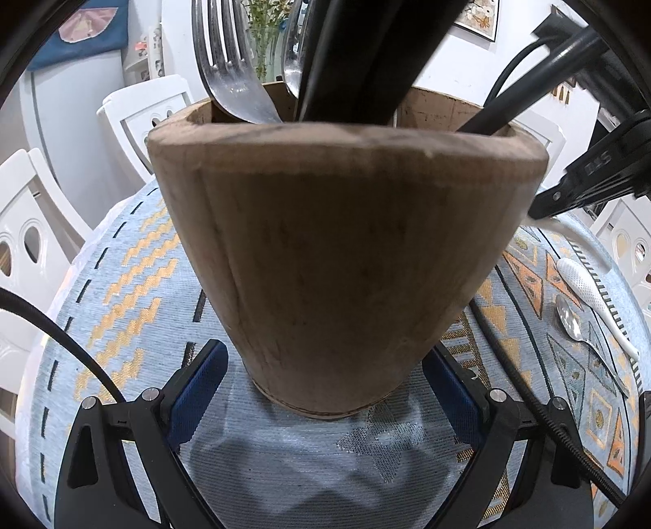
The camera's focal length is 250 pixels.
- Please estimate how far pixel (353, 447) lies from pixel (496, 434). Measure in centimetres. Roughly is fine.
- That's roughly 6 cm.
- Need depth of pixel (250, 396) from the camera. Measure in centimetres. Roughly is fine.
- That's 10 cm.
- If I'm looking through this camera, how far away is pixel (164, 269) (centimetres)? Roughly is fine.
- Pixel (164, 269) sits about 15 cm away.
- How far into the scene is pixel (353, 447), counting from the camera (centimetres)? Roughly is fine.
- Approximately 8 cm.
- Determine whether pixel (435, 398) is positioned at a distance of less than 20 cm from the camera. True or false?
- True.
